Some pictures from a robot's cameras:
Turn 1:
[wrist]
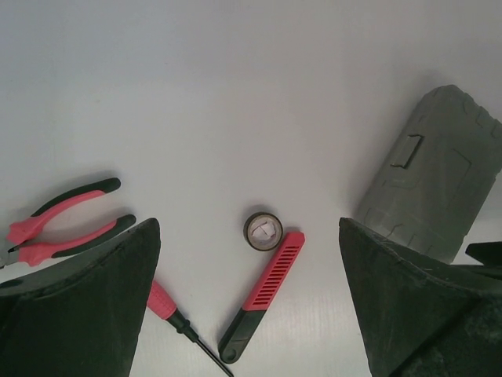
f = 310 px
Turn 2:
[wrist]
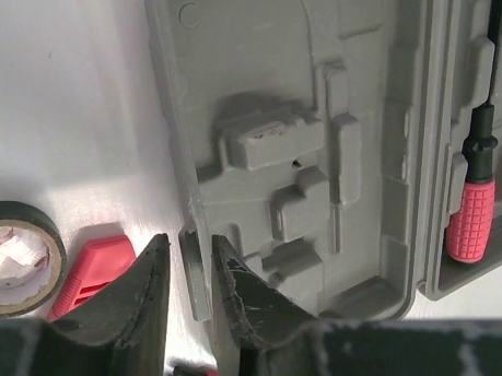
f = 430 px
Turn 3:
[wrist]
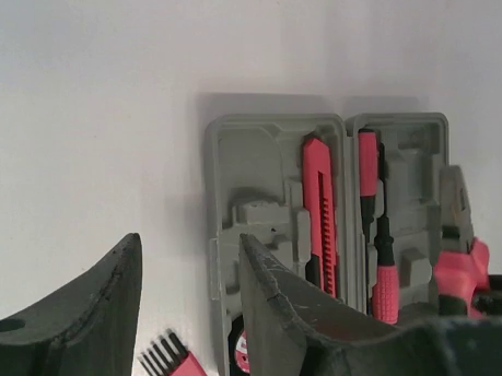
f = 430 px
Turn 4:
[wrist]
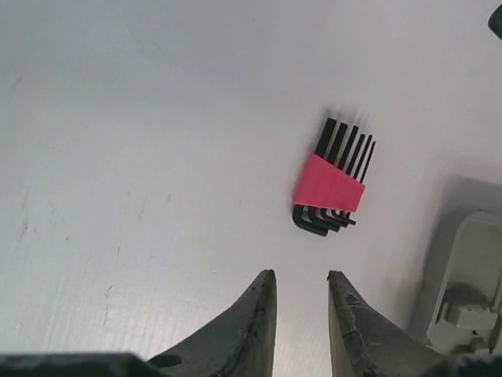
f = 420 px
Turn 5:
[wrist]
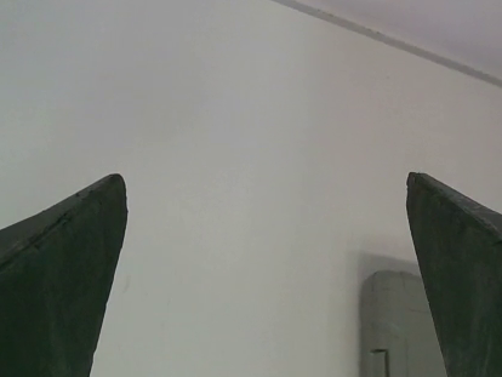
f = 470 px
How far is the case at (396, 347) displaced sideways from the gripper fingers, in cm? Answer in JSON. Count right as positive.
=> {"right_cm": 12}
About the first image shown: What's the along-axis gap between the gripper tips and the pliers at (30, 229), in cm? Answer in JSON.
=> {"estimate_cm": 7}
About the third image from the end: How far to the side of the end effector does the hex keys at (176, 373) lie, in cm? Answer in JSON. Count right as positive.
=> {"right_cm": -1}
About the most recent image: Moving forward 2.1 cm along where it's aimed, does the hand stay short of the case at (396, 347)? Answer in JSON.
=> {"estimate": true}
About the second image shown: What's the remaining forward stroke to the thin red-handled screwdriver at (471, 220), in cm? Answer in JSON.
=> {"estimate_cm": 6}
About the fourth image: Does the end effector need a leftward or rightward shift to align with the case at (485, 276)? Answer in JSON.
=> {"estimate": "right"}
